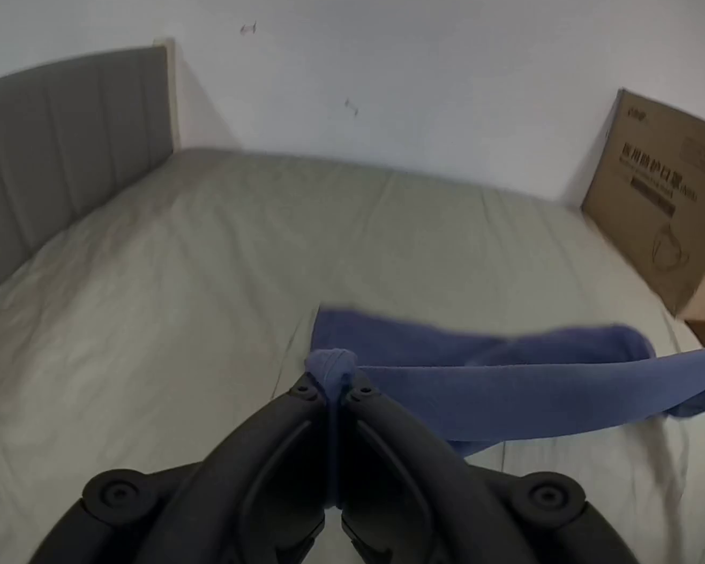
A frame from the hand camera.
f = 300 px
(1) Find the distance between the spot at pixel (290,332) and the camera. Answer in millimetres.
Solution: approximately 376 millimetres
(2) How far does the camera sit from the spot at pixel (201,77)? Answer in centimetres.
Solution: approximately 74.5 centimetres
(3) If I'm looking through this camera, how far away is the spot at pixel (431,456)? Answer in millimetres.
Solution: approximately 64 millimetres
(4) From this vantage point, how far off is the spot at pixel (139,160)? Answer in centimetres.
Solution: approximately 66.8 centimetres
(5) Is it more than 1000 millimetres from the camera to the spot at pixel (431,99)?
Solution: no
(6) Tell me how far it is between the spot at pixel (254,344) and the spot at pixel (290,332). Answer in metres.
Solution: approximately 0.048 metres
